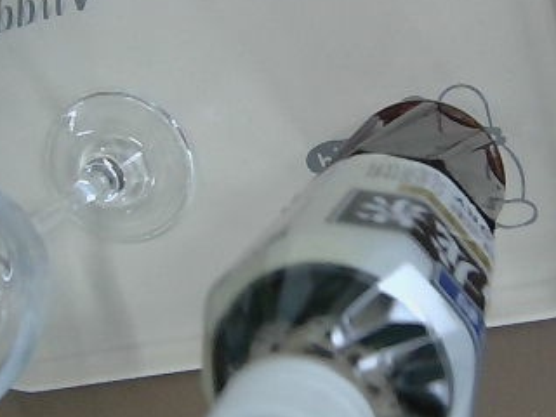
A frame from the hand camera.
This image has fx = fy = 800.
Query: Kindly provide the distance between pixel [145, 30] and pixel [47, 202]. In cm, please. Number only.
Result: 9.5
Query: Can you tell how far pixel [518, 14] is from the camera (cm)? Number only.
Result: 29.7
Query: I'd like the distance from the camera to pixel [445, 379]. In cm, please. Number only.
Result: 16.2
